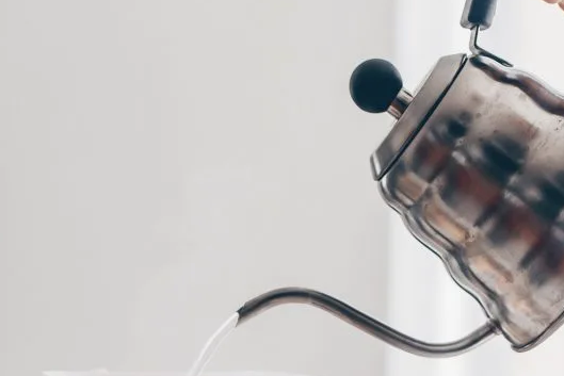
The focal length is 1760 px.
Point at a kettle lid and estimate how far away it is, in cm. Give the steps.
Pixel: (399, 102)
Opposite edges: (371, 158), (452, 53)
Size in pixels = sqrt((452 - 371)^2 + (158 - 53)^2) = 133 px
Physical size ≈ 7.3 cm
Distance = focal length * physical size / size in pixels = 1760 * 7.3 / 133 = 96.6 cm
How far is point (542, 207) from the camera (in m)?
0.935
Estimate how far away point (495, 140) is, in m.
0.948
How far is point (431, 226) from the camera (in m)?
0.978
